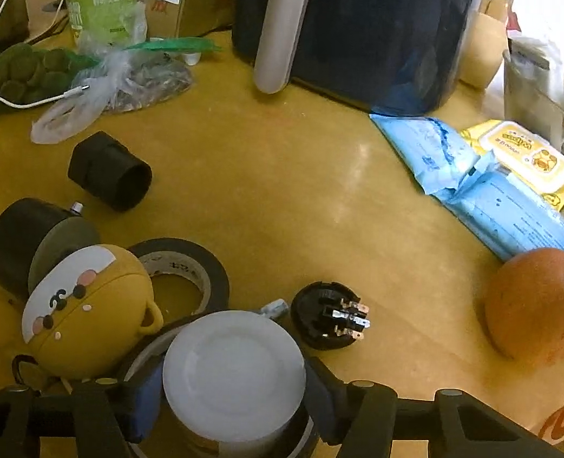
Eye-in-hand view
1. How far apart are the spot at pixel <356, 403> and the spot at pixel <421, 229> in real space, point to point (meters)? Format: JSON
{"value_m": 0.231}
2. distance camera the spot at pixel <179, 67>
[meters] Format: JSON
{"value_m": 0.403}
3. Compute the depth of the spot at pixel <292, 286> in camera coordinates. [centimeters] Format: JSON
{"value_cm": 25.0}
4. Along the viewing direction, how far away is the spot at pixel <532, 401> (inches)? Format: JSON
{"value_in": 8.5}
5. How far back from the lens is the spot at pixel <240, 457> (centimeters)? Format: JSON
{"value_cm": 12.8}
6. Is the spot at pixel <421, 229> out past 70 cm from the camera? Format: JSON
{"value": false}
